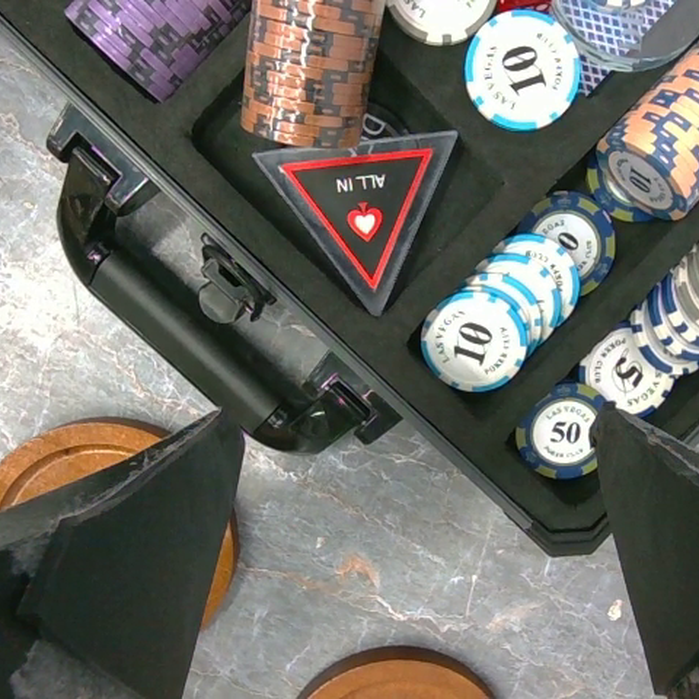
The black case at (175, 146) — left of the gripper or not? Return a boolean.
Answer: true
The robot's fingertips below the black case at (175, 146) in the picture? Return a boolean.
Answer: true
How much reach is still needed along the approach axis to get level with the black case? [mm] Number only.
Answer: 106
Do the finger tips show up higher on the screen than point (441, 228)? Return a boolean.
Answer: false
